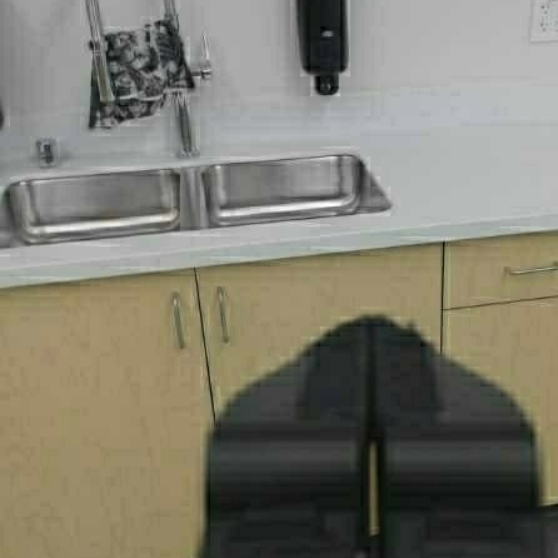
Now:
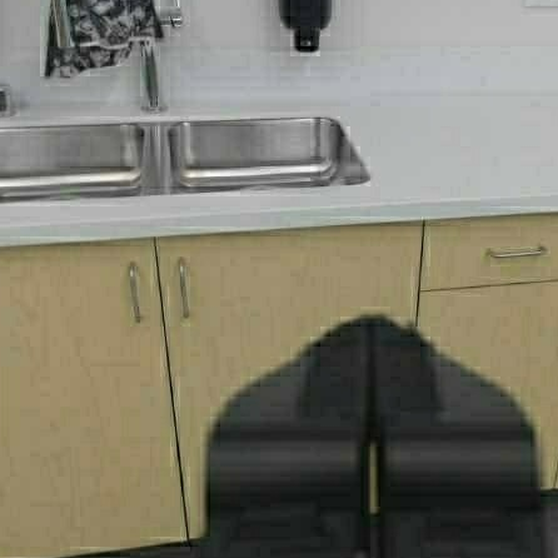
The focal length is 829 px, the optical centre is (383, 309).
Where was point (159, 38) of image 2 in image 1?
[191, 88]
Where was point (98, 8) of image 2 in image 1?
[135, 63]
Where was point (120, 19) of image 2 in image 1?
[155, 73]
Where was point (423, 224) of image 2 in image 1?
[443, 245]
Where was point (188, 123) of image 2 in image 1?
[219, 166]
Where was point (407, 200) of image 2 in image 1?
[426, 224]
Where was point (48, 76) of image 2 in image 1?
[91, 128]
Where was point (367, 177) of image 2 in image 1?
[387, 205]
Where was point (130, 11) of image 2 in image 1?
[164, 65]
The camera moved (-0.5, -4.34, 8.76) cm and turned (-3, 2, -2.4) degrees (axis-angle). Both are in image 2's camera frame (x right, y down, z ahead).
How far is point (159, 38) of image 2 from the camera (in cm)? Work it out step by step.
Match in image 1: (191, 88)
Lens distortion: small
Without the rotation = (191, 88) rotated by (3, -2, 2.4) degrees = (168, 30)
Shift in x = 168 - 159 = 9 px, too small to triangulate
Estimated depth: about 154.8 cm
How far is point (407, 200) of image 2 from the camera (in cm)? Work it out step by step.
Match in image 1: (426, 224)
Lens distortion: small
Without the rotation = (426, 224) rotated by (3, -2, 2.4) degrees = (402, 181)
Shift in y = 181 - 200 = -19 px
Pixels from centre = 181 - 309 = -128 px
Depth = (focal length * move down - pixels from centre * move ahead) / shift = (829 * (-4.34) - (-128) * 8.76) / (-19) = (-3597.86 - (-1121.28)) / (-19) = -2476.58 / (-19) = 130.3 cm
